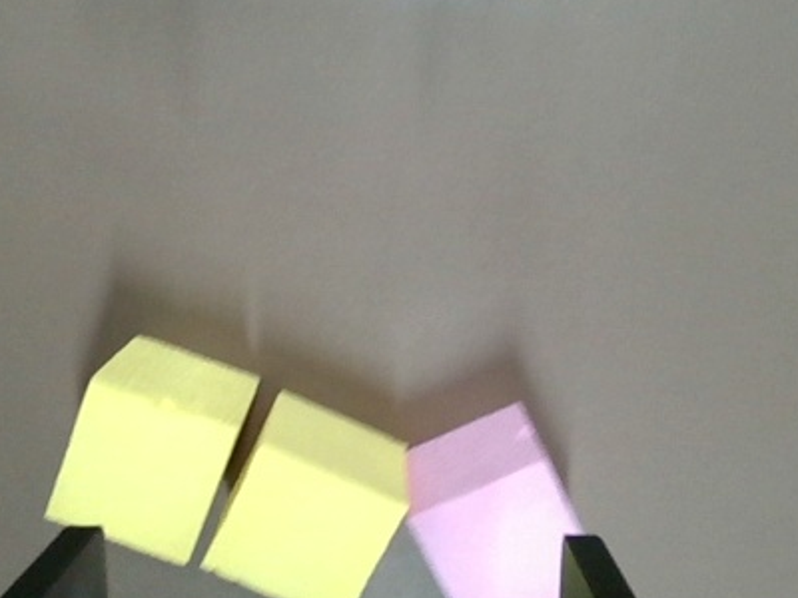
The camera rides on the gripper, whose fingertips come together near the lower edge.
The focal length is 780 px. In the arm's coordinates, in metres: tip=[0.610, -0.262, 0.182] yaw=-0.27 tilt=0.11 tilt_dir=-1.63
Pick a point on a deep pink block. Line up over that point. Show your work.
Deep pink block: at (489, 517)
Where the gripper would land: (350, 336)
Error right in the picture ≈ 0.054 m
Error up in the picture ≈ -0.058 m
Picture right, in the arm's axes = (cos(yaw), sin(yaw)) = (cos(-0.27), sin(-0.27)) = (0.964, -0.267)
Picture up, in the arm's axes = (-sin(yaw), cos(yaw)) = (0.267, 0.964)
Move = error right × picture right + error up × picture up = 0.054 × (0.964, -0.267) + (-0.058) × (0.267, 0.964) = (0.037, -0.070) m
New position = tip + move = (0.610, -0.262) + (0.037, -0.070) = (0.647, -0.332) m
Distance to move = √(0.037² + (-0.070)²) = 0.079 m
Lined up already (within 0.02 m)? 0.079 ≥ 0.02, so no
